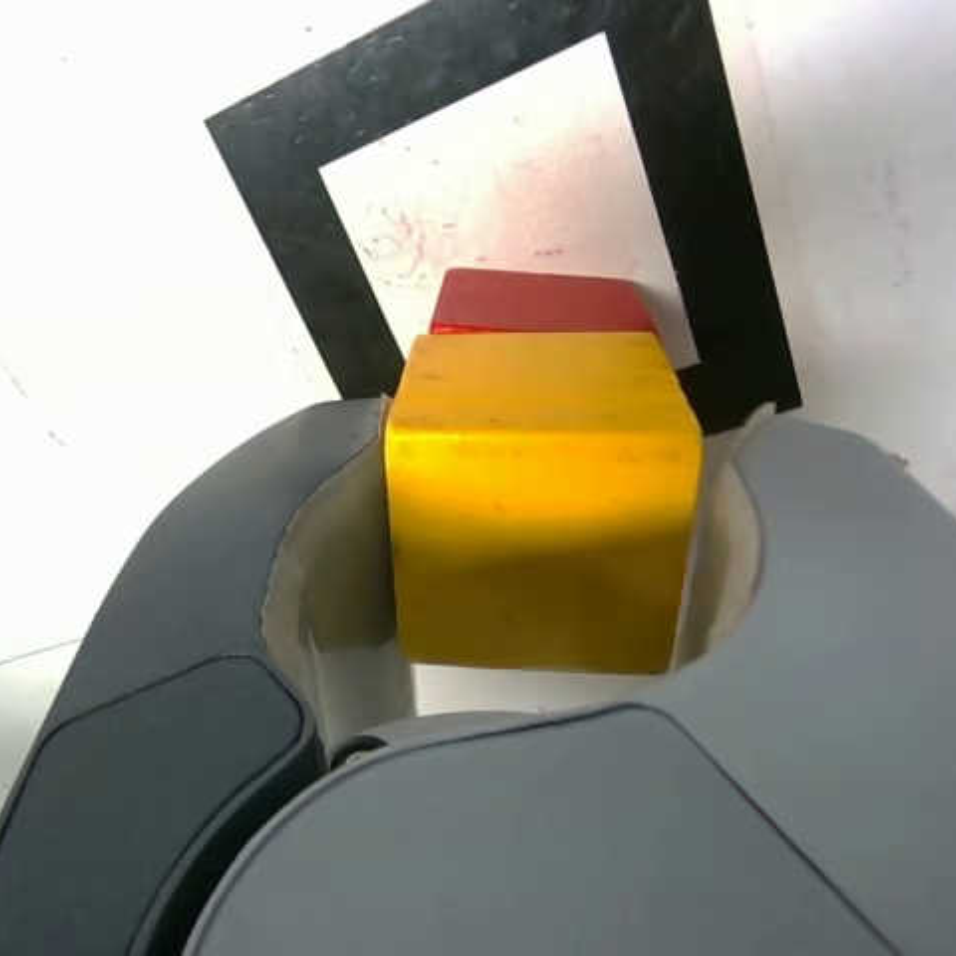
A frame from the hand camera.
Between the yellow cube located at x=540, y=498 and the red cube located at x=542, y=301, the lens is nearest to the yellow cube.
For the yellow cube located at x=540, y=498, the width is 38 mm.
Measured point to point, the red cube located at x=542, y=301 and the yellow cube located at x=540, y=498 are 66 mm apart.
